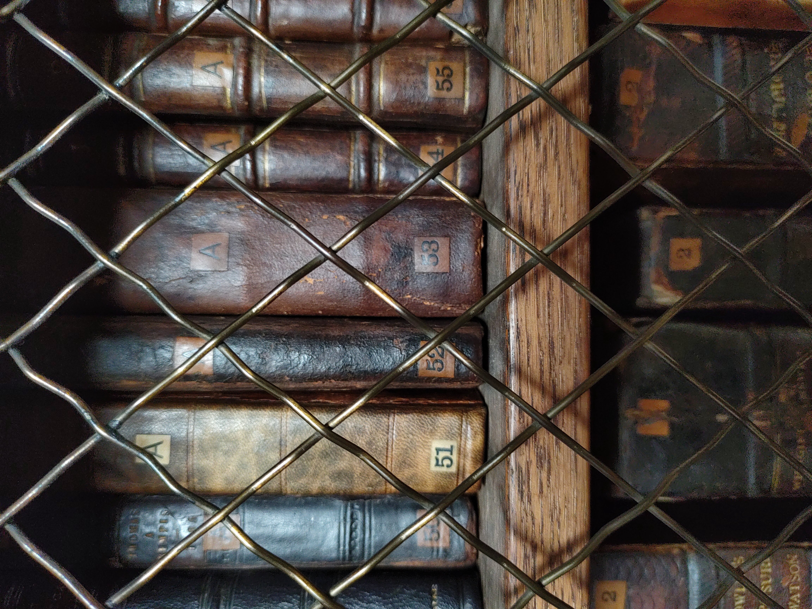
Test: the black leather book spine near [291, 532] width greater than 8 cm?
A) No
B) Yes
A
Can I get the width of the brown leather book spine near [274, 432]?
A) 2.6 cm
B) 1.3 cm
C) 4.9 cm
C
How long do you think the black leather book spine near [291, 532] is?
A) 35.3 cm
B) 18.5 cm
B
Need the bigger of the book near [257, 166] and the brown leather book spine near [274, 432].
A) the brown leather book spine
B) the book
B
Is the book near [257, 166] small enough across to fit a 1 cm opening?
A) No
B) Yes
A
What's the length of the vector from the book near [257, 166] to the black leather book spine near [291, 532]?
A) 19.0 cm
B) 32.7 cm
A
